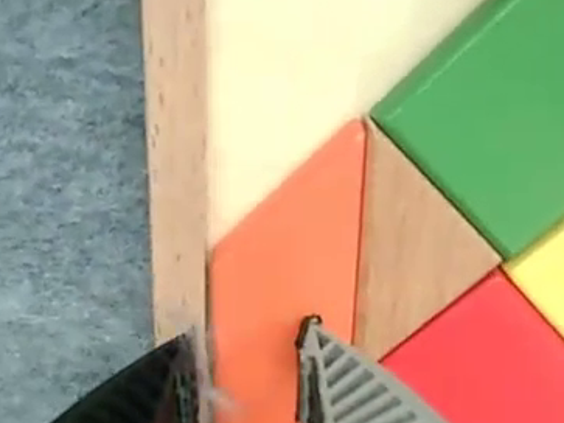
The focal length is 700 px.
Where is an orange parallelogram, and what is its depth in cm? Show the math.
Position in the image: (285, 266)
Opposite edges: (211, 295), (353, 305)
Apparent span = √((353 − 211)² + (305 − 295)²) = 142 px
True span ≈ 2.6 cm
Depth = focal length × true span / apparent span = 700 × 2.6 / 142 = 12.8 cm
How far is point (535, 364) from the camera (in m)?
0.129
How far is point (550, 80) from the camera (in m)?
0.110
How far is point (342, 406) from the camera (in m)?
0.104
